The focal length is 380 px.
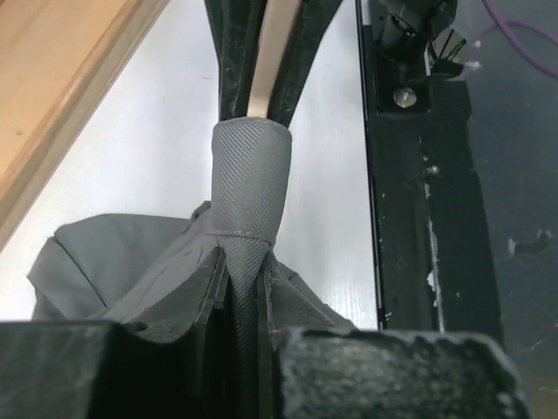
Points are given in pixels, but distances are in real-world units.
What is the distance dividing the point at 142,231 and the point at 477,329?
389 millimetres

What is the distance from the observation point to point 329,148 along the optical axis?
49.5 cm

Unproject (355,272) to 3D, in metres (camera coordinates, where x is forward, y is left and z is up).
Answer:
(0.450, -0.089, -0.075)

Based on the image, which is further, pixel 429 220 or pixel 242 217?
pixel 429 220

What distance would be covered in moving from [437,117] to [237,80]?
0.454 m

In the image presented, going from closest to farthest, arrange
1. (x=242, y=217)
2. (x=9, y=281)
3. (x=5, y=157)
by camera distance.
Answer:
1. (x=242, y=217)
2. (x=9, y=281)
3. (x=5, y=157)

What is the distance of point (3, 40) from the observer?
518 millimetres

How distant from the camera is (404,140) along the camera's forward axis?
50.0 centimetres

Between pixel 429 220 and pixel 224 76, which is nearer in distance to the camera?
pixel 224 76

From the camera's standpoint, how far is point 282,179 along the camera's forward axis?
12.8 cm

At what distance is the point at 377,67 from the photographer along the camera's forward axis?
527mm

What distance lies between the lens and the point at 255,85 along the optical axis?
0.125 metres

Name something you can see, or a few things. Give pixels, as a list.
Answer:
- pale wooden hanger (272,52)

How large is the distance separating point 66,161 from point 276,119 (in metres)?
0.441

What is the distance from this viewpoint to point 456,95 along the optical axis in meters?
0.523

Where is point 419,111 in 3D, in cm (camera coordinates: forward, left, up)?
(51.3, -18.6, 13.0)

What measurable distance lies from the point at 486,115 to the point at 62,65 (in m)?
0.584

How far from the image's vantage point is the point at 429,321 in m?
0.435
